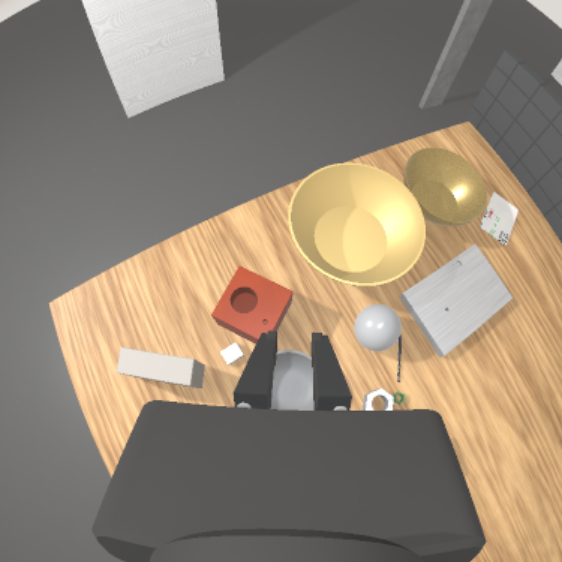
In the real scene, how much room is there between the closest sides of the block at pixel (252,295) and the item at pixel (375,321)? 7.9 centimeters
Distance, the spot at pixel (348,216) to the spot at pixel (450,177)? 18.6 centimeters
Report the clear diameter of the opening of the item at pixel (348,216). 16.4 centimeters
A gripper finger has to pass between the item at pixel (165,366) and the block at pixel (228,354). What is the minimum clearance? 2.4 centimeters
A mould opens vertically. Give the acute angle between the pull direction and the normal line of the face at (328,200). 50°
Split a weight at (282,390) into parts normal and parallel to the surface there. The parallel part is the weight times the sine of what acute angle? 0°
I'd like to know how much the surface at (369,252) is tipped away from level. 0°
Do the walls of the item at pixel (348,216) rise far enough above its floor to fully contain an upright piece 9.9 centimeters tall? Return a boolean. false
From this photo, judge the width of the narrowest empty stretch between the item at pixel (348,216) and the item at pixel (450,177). 0.8 centimeters
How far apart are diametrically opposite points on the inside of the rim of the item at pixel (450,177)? 12.7 centimeters
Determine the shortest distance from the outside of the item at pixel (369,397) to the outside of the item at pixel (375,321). 4.3 centimeters
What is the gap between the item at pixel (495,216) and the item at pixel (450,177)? 3.4 centimeters
